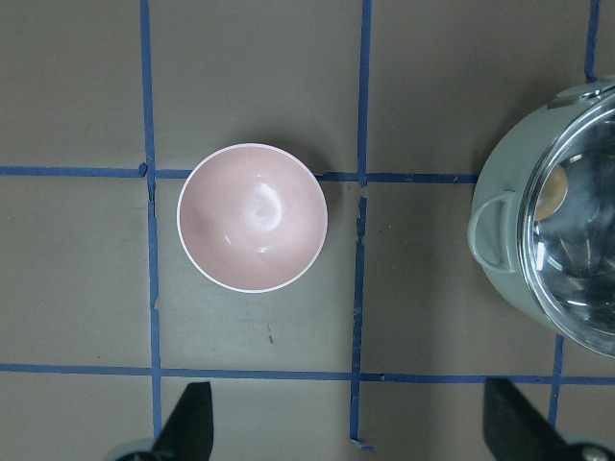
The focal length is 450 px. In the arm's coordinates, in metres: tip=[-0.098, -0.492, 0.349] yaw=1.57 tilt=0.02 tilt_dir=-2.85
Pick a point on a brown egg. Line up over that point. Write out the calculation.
Brown egg: pixel (553, 191)
Spot straight below the gripper: (325, 253)
Error right in the picture ≈ 0.219 m
Error up in the picture ≈ 0.066 m
Picture right, in the arm's axes = (cos(yaw), sin(yaw)) = (cos(1.57), sin(1.57)) = (0.001, 1.000)
Picture up, in the arm's axes = (-sin(yaw), cos(yaw)) = (-1.000, 0.001)
Move = error right * picture right + error up * picture up = 0.219 * (0.001, 1.000) + 0.066 * (-1.000, 0.001) = (-0.066, 0.219) m
Target = tip + move = (-0.098, -0.492) + (-0.066, 0.219) = (-0.164, -0.273) m
Length of the move = sqrt((-0.066)^2 + 0.219^2) = 0.229 m
Lined up before moving (within 0.02 m)? 0.229 >= 0.02, so no
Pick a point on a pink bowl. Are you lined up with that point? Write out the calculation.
Pink bowl: pixel (253, 206)
Spot straight below the gripper: (325, 253)
Error right in the picture ≈ -0.080 m
Error up in the picture ≈ 0.057 m
Picture right, in the arm's axes = (cos(yaw), sin(yaw)) = (cos(1.57), sin(1.57)) = (0.001, 1.000)
Picture up, in the arm's axes = (-sin(yaw), cos(yaw)) = (-1.000, 0.001)
Move = error right * picture right + error up * picture up = -0.080 * (0.001, 1.000) + 0.057 * (-1.000, 0.001) = (-0.057, -0.080) m
Target = tip + move = (-0.098, -0.492) + (-0.057, -0.080) = (-0.155, -0.572) m
Length of the move = sqrt((-0.057)^2 + (-0.080)^2) = 0.098 m
Lined up (within 0.02 m)? 0.098 >= 0.02, so no
